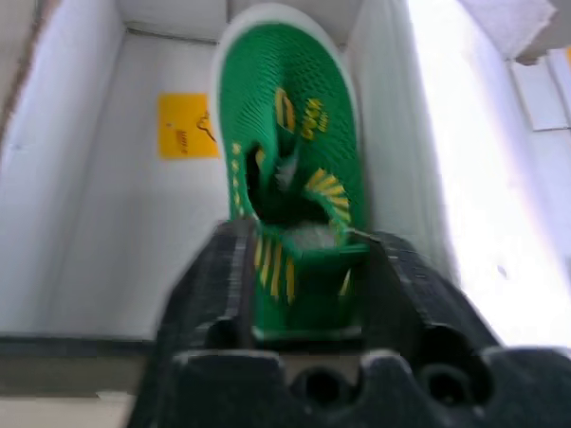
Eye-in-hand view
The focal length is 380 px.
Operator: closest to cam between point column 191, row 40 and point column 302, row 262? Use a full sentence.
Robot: Of the two, point column 191, row 40 and point column 302, row 262, the one nearest the camera is point column 302, row 262.
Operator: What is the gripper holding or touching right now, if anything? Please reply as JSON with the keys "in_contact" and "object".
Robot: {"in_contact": true, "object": "green shoe with yellow stripes"}
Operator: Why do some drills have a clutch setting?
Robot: The clutch limits the turning force so that screws aren't overdriven or stripped.
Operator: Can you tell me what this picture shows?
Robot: A dark gripper is at the heel of a green shoe with yellow stripes, which sits in a white box-like space beside a small yellow-orange label.
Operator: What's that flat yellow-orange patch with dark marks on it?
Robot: It looks like a small yellow-orange label or card with dark markings.
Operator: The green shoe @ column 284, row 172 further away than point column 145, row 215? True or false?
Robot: false
